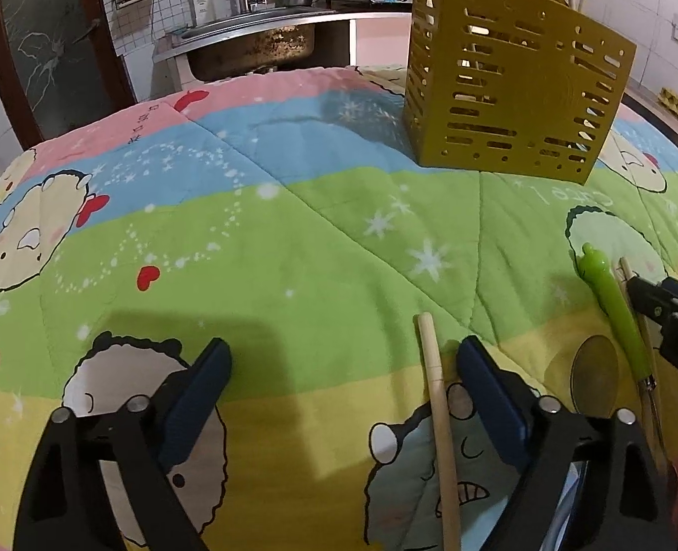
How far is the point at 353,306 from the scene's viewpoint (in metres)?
0.13

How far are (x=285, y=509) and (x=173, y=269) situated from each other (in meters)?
0.12

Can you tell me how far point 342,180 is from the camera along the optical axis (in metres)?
0.17

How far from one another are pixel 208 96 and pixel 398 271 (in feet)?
0.87

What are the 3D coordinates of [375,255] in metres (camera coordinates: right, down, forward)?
(0.017, -0.009, 0.144)

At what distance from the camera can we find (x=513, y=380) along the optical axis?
80 mm

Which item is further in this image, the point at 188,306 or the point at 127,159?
the point at 127,159

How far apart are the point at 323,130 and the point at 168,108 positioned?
0.19 meters

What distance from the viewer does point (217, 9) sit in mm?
861

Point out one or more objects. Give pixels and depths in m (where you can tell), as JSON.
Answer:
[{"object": "green-handled spoon", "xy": [614, 310]}, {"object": "cartoon-print quilt", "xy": [292, 239], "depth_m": 0.150}, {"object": "yellow slotted utensil holder", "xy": [513, 89], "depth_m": 0.138}, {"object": "wooden chopstick", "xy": [439, 434], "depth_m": 0.097}, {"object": "sink", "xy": [253, 40], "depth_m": 0.717}]

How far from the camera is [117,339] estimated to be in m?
0.12

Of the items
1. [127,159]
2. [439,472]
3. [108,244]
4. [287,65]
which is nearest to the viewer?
[439,472]

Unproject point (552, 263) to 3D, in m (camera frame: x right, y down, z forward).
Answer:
(0.113, -0.005, 0.136)

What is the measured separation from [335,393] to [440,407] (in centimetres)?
4.0

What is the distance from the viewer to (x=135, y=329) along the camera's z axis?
0.402 ft

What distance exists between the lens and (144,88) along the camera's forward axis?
99.2 cm

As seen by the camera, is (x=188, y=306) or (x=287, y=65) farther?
(x=287, y=65)

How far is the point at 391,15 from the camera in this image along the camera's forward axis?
2.476 feet
